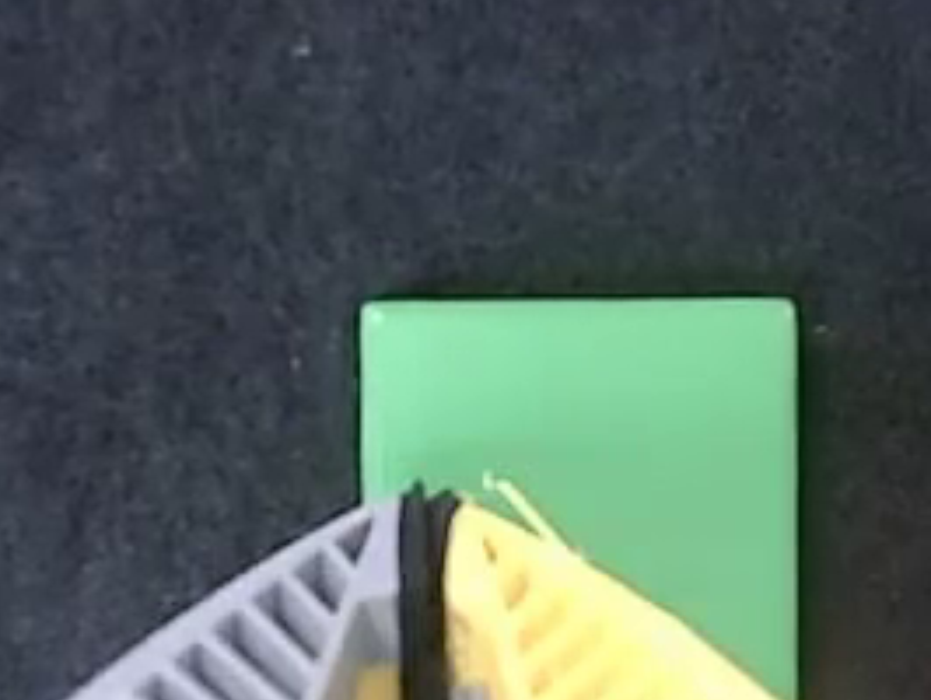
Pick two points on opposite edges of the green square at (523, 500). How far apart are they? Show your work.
True span ≈ 3.5 cm
Endpoints: (362, 500), (799, 500)
Span in pixels = 799 - 362 = 437 px
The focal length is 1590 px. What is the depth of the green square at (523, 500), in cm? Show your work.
Distance = focal length · true span / span in pixels = 1590 · 3.5 / 437 = 12.7 cm
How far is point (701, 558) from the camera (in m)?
0.13
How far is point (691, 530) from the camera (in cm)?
12.8
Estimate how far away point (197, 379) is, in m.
0.13
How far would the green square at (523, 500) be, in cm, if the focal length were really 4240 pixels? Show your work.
Distance = focal length · true span / span in pixels = 4240 · 3.5 / 437 = 34.0 cm
